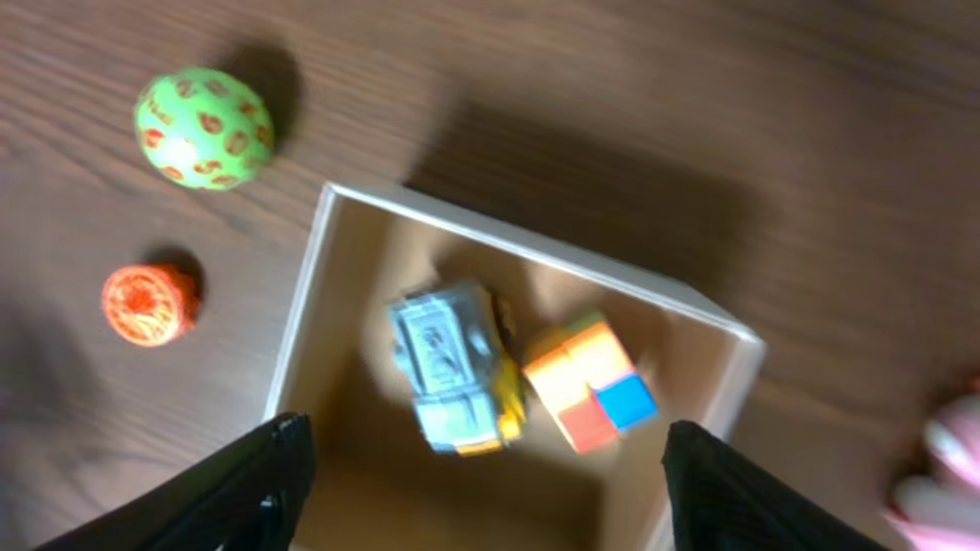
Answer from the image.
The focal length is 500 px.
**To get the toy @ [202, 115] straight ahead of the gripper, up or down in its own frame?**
up

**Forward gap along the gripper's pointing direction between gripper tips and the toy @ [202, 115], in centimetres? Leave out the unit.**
18.8

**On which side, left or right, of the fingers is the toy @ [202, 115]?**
left

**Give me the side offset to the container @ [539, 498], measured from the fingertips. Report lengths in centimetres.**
right 3.5

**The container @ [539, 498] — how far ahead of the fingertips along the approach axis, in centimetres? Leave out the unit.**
16.5

